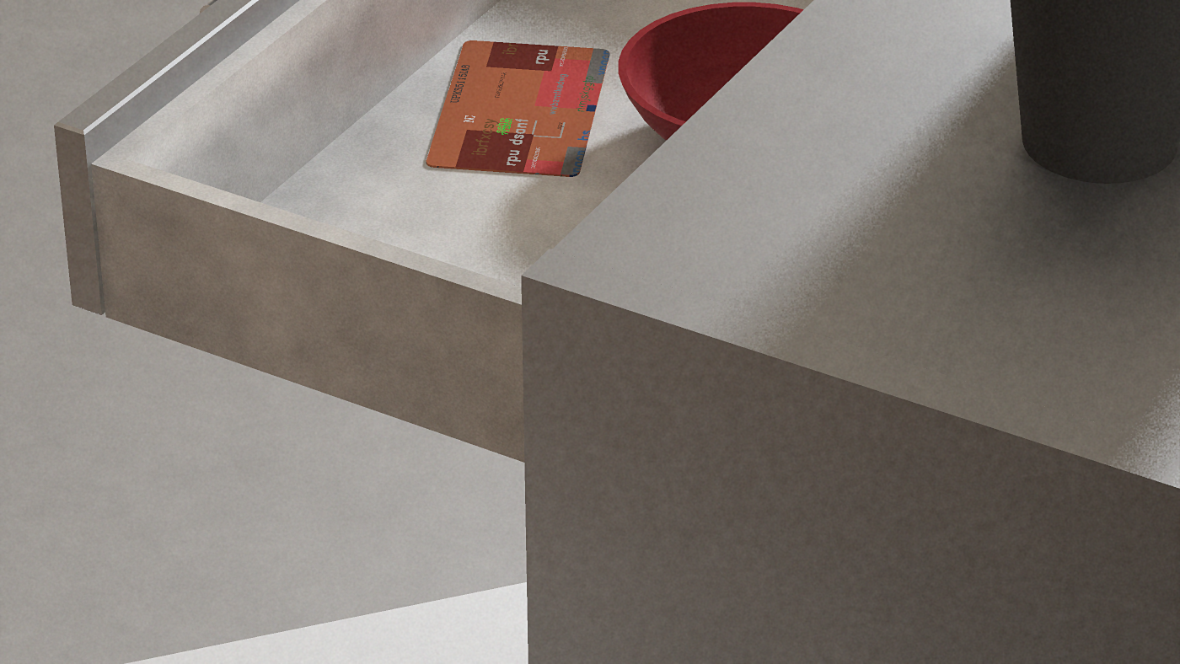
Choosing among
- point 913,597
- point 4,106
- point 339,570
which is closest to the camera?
point 913,597

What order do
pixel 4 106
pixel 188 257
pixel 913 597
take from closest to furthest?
pixel 913 597 < pixel 188 257 < pixel 4 106

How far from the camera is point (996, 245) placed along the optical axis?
1099mm

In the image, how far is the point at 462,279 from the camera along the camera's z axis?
3.743ft

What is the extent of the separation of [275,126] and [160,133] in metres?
0.07

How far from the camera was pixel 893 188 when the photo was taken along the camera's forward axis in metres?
1.12

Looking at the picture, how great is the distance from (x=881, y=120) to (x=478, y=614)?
1.961 feet

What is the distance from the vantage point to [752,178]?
1129 millimetres

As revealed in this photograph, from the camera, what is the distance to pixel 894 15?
120.9 centimetres

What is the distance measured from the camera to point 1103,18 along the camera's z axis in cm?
108.4

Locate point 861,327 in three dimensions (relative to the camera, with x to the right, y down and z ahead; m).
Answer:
(0.077, -0.001, 1.064)

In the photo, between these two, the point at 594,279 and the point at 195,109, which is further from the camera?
the point at 195,109

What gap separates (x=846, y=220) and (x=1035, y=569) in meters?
0.13

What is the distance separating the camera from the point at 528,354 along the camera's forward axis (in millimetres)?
1101

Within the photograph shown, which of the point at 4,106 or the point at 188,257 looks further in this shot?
the point at 4,106

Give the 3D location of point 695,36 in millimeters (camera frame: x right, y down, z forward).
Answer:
(38, -105, 1331)

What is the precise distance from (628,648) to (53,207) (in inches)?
86.11

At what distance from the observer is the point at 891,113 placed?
1159 mm

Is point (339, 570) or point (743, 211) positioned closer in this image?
point (743, 211)

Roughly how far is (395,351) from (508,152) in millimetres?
157

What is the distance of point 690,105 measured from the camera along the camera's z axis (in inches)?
52.09

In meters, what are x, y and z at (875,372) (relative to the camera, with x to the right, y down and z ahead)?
(0.080, 0.011, 1.045)

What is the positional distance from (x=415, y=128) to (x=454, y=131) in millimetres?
14
